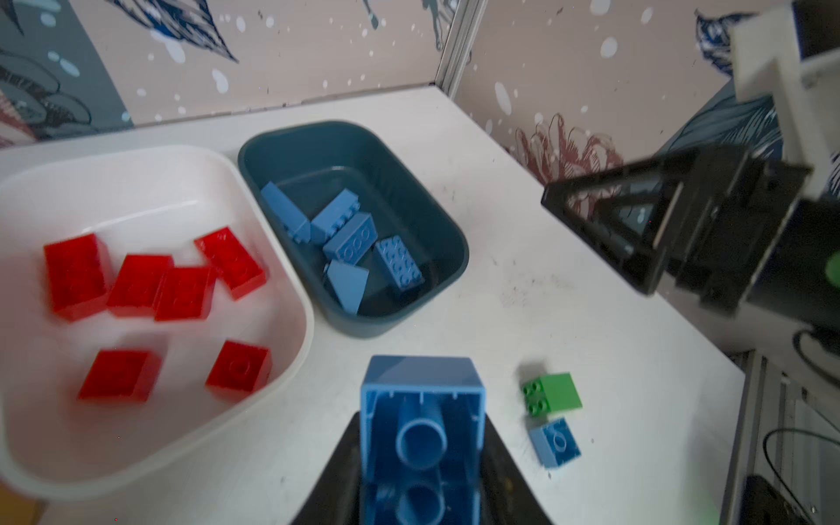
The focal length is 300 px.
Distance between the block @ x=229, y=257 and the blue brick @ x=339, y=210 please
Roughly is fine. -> 12 cm
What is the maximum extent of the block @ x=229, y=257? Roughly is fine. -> 7 cm
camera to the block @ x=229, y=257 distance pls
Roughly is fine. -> 28 cm
